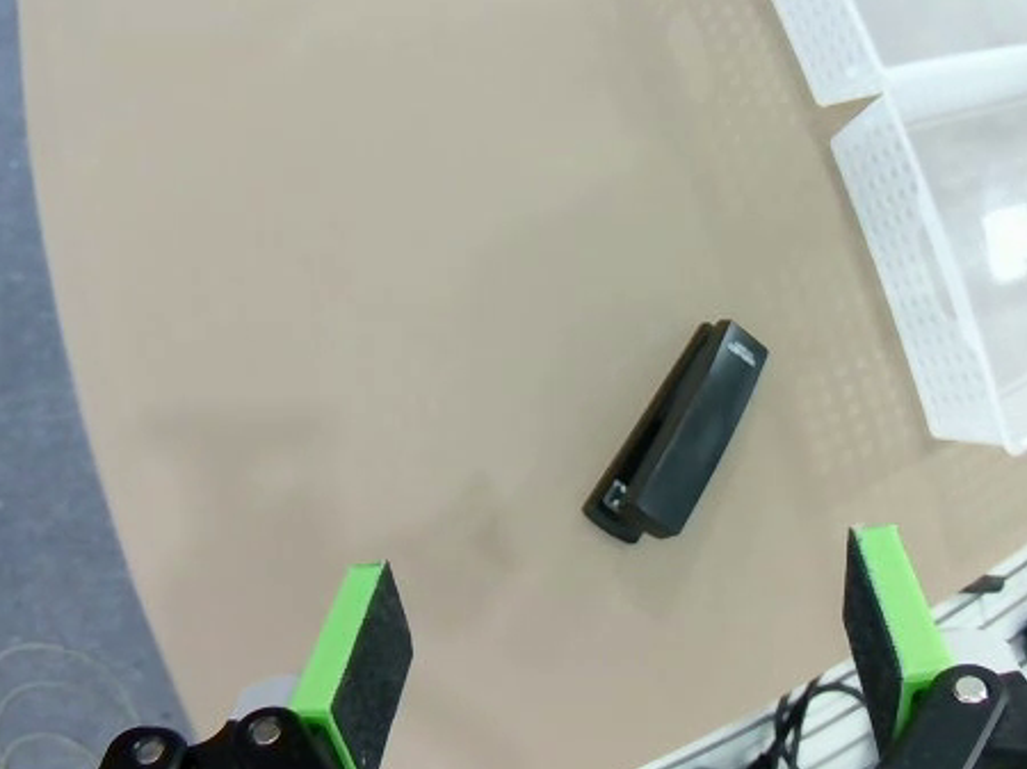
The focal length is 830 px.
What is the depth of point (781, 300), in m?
0.452
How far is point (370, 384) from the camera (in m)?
0.390
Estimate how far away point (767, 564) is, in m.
0.428
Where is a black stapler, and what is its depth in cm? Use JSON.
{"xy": [647, 494], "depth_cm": 36.4}
